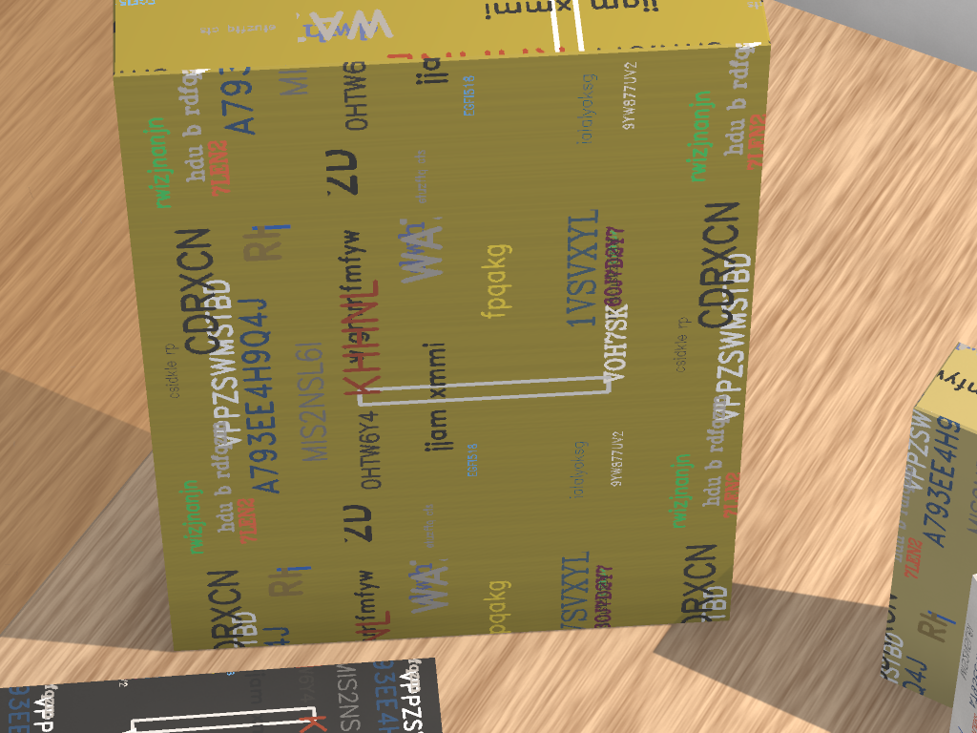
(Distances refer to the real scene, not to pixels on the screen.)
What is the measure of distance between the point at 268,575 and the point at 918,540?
0.24 m

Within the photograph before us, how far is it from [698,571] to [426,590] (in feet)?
0.33

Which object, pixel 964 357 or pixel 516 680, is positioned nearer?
pixel 964 357

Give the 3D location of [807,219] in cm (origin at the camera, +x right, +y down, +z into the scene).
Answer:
(13.4, -6.2, 152.6)

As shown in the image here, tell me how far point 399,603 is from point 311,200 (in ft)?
0.70

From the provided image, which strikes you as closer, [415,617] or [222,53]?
[222,53]

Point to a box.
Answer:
[443,308]

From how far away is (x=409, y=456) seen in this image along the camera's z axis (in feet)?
4.25

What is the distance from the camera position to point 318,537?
1326 millimetres

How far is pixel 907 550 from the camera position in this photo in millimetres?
1302

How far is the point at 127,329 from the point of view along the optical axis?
8.654 ft

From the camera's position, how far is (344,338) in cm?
125.0

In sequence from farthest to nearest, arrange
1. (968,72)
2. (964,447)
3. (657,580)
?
1. (968,72)
2. (657,580)
3. (964,447)

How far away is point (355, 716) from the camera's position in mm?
1335

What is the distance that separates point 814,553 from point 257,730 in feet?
0.76

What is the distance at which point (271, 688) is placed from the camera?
52.92 inches

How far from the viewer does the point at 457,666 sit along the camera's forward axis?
136.4cm

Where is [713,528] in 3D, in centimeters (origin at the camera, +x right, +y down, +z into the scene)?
(8.3, 6.0, 133.7)
